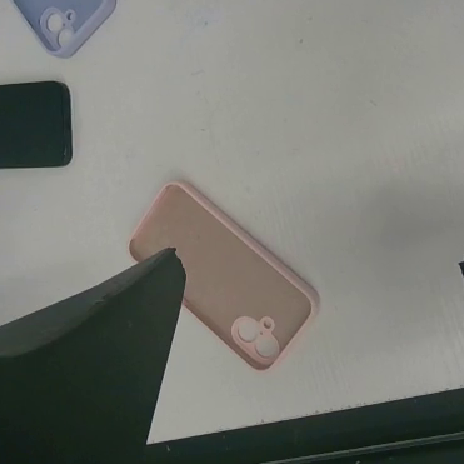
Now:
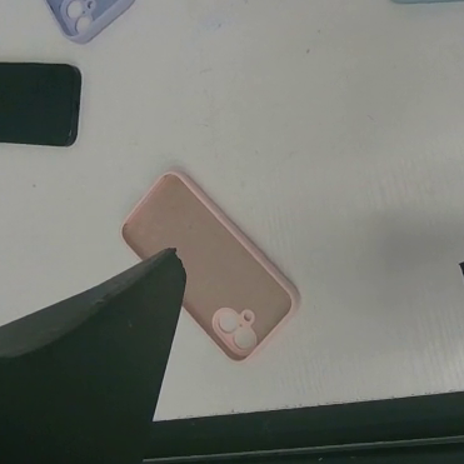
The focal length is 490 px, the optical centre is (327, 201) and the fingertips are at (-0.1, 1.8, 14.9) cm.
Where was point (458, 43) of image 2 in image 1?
[459, 14]
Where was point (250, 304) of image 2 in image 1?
[269, 311]
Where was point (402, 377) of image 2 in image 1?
[433, 371]
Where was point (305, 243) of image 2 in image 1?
[319, 242]
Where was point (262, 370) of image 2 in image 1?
[287, 378]
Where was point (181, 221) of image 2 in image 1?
[189, 232]
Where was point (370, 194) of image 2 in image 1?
[380, 183]
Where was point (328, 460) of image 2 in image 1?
[364, 463]
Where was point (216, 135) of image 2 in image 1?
[215, 139]
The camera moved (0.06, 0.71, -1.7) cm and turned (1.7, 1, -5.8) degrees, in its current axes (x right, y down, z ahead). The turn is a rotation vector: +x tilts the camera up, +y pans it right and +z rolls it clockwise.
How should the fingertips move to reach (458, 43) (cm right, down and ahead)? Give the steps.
In image 1: (459, 14)
Lens distortion: small
Without the rotation = (459, 14) rotated by (-1.7, -1, 5.8) degrees = (466, 45)
Shift in x = 466 - 458 = 8 px, too small to triangulate
Estimated depth ≈ 33.6 cm
Right of the camera ≈ 9.0 cm
Down from the camera ≈ -11.0 cm
From the fingertips = (right, down, depth) - fingertips = (9.0, -11.0, 33.6) - (-0.1, 1.8, 14.9) = (9.1, -12.8, 18.7) cm
Would closing now pinch that exact spot? no
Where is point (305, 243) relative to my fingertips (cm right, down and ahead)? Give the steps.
In image 1: (319, 242)
Lens distortion: small
Without the rotation = (319, 242) rotated by (-1.7, -1, 5.8) degrees = (306, 255)
Shift in y = 255 - 243 = 12 px
Pixels from centre = 255 - 201 = 54 px
Depth = (focal length × move down - pixels from centre × move ahead) / shift = (490 × 0.71 - 54 × (-1.7)) / 12 = (347.9 - (-91.8)) / 12 = 439.7 / 12 = 36.6 cm
Right of the camera = (x - centre x) × depth / focal length = (305 - 327) × 36.6 / 490 = -1.6 cm
Down from the camera = (y - centre y) × depth / focal length = (243 - 201) × 36.6 / 490 = 3.1 cm
From the fingertips = (right, down, depth) - fingertips = (-1.6, 3.1, 36.6) - (-0.1, 1.8, 14.9) = (-1.5, 1.3, 21.7) cm
Would closing now pinch that exact spot? no
